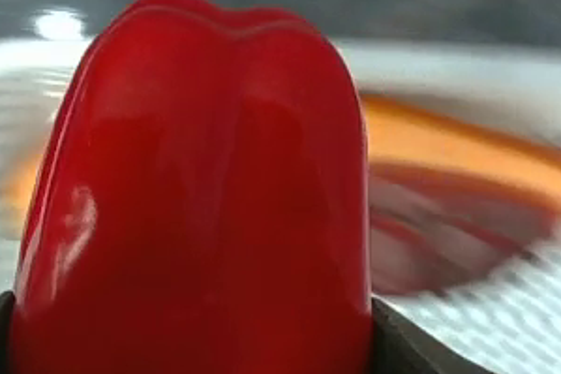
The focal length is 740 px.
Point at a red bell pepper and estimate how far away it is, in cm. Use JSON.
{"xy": [192, 243], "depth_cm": 11.9}
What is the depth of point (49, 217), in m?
0.121
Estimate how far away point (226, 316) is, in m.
0.120
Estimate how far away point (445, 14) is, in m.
0.311
